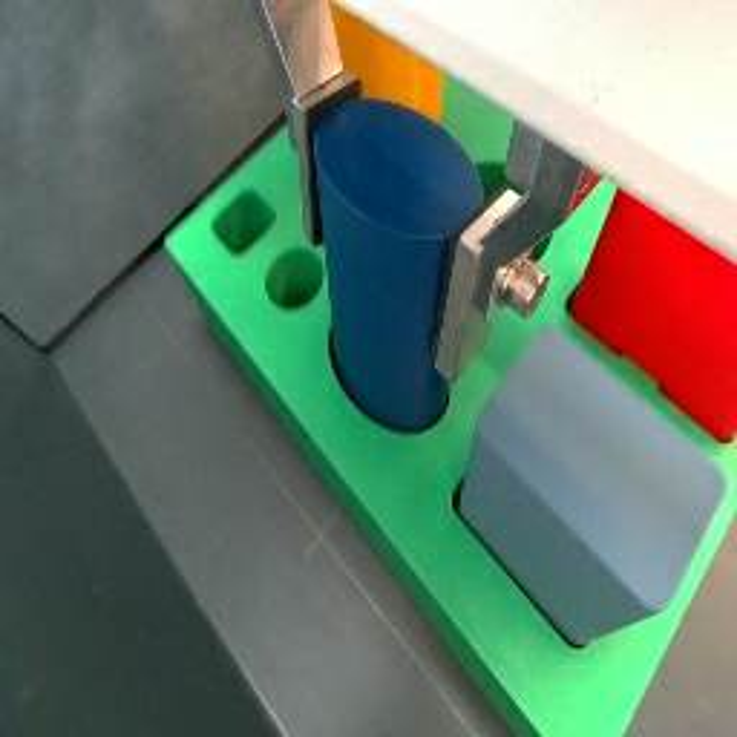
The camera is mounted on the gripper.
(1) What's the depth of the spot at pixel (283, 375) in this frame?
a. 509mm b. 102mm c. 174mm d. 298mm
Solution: c
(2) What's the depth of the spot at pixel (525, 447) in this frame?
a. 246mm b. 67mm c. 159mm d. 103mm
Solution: d
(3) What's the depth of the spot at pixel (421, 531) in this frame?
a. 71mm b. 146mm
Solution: b
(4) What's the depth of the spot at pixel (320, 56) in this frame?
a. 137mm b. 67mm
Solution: a
